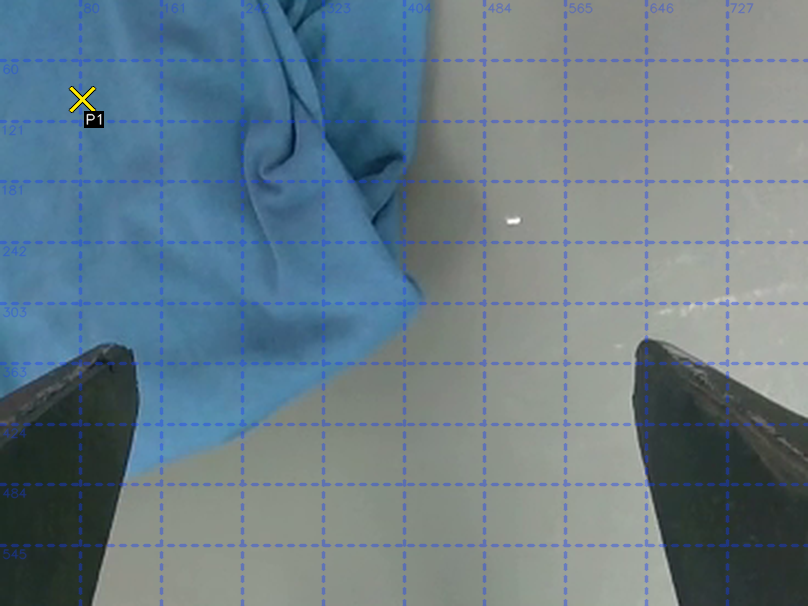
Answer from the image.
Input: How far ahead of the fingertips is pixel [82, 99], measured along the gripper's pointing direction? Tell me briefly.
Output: Looks like 13.6cm.
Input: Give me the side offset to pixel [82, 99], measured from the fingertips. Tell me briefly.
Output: For pixel [82, 99]: 9.8cm to the left.
